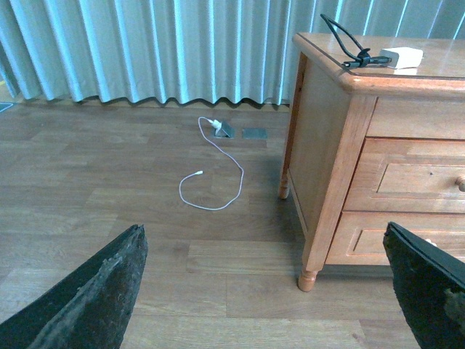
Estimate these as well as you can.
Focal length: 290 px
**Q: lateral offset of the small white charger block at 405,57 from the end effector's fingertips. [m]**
0.240 metres right.

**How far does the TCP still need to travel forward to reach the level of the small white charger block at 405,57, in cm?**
36.4 centimetres.

